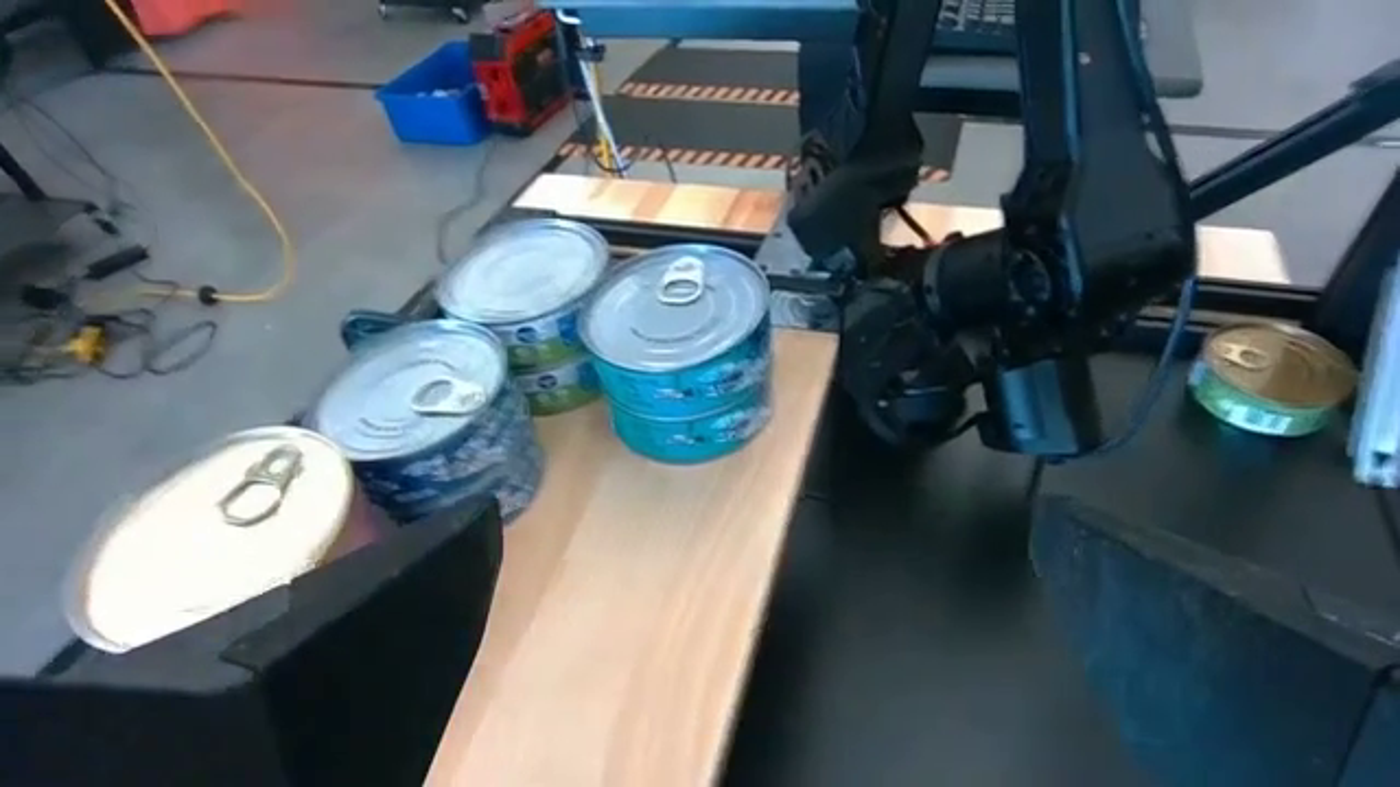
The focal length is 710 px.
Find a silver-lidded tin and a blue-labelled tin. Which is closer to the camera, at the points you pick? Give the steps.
Silver-lidded tin: pixel (517, 285), depth ~ 34.5 cm
Blue-labelled tin: pixel (679, 335), depth ~ 30.7 cm
Compare the depths: 30.7 < 34.5
Closer to the camera: blue-labelled tin
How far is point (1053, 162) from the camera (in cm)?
32.6
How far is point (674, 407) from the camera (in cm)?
30.9
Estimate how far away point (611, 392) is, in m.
0.32
